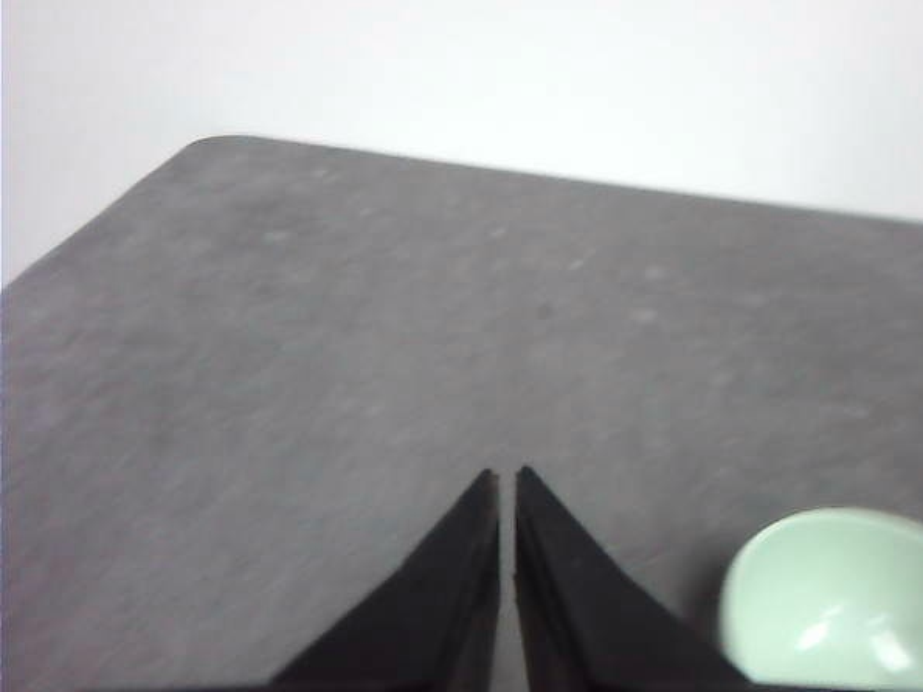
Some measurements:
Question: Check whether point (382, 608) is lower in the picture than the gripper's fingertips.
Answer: Yep.

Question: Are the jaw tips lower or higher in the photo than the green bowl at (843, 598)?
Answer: Higher.

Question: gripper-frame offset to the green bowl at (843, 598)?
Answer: Right by 14.0 cm / down by 14.3 cm / forward by 13.3 cm.

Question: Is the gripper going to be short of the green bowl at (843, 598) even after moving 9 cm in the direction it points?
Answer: Yep.

